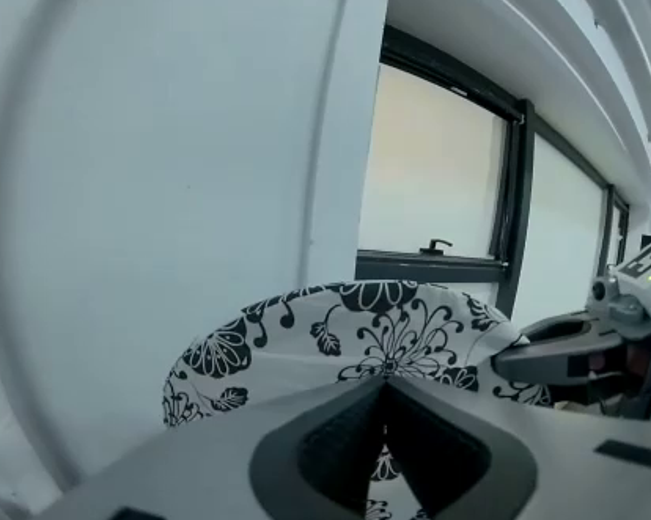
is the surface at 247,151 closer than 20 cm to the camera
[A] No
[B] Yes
[A] No
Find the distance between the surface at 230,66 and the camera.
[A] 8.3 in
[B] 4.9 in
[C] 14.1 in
[C] 14.1 in
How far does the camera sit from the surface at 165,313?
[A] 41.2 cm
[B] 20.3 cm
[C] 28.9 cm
[A] 41.2 cm
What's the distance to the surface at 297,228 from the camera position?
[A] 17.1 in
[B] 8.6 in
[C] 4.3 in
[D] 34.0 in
[A] 17.1 in
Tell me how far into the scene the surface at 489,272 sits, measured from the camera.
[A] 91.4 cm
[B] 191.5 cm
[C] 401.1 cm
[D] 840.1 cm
[A] 91.4 cm
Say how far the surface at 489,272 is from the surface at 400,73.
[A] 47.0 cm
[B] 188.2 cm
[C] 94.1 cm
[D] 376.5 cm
[C] 94.1 cm
